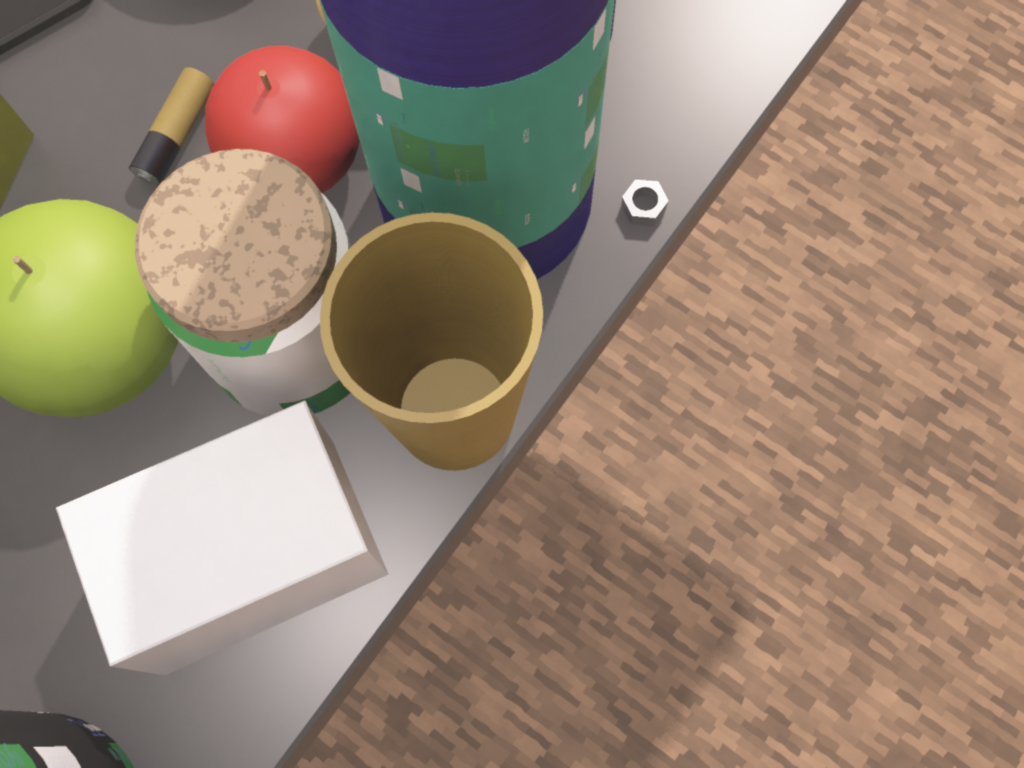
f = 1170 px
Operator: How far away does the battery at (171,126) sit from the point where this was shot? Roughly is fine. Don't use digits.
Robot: Four hundred eighty-one millimetres.
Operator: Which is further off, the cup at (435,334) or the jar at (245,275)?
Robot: The cup.
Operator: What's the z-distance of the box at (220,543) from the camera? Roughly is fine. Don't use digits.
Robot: Three hundred eighty-four millimetres.
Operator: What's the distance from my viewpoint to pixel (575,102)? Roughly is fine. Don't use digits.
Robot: Three hundred fifty-seven millimetres.
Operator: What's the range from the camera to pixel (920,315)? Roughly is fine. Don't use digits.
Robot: One thousand two hundred ninety-nine millimetres.
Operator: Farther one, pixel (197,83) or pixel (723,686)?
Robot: Pixel (723,686).
